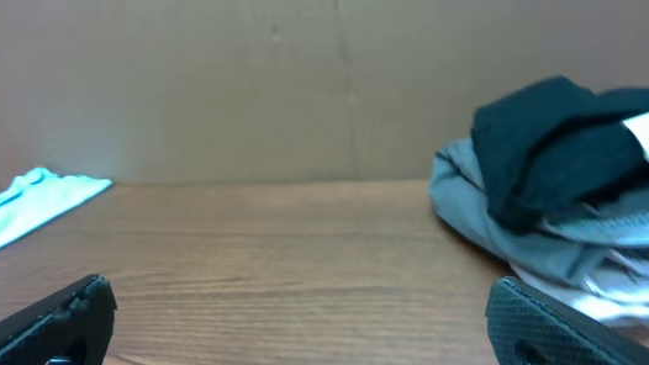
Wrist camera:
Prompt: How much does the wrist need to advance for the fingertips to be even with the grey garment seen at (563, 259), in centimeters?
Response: I'd say 18.1 centimeters.

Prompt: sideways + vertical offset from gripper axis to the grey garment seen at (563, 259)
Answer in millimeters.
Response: Go 208 millimeters to the right and 138 millimeters down.

